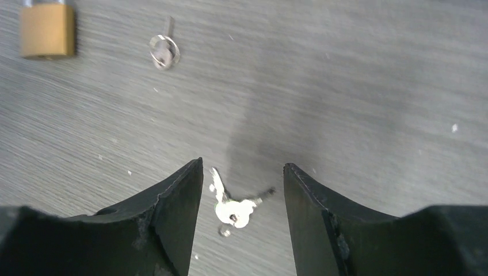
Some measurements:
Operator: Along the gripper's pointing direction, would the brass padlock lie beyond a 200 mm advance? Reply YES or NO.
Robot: NO
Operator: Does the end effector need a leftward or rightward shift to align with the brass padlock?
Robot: left
